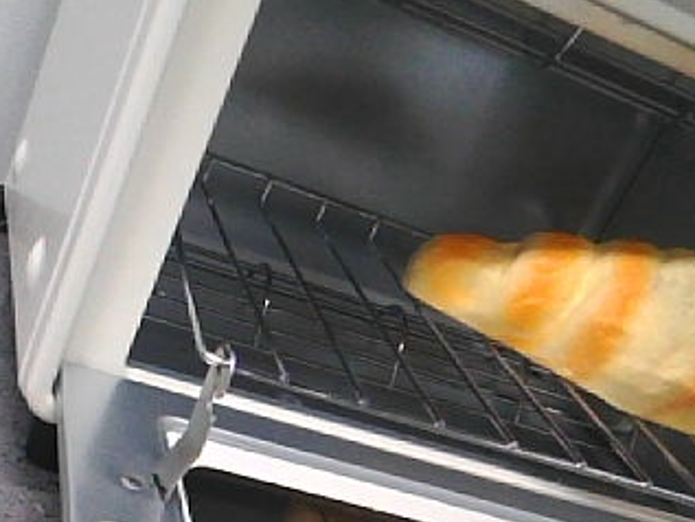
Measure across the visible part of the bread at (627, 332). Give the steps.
Real size ≈ 5.2 cm
Edges: (605, 400), (656, 248)
Size in the image = √((656 - 605)² + (400 - 248)²) = 160 px
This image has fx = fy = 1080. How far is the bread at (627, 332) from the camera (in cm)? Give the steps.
Depth = focal length × real size / size in the image = 1080 × 5.2 / 160 = 35.1 cm
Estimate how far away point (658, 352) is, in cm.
33.4
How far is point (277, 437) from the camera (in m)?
0.31
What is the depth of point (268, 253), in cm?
53.5
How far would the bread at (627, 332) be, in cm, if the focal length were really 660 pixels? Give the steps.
Depth = focal length × real size / size in the image = 660 × 5.2 / 160 = 21.4 cm
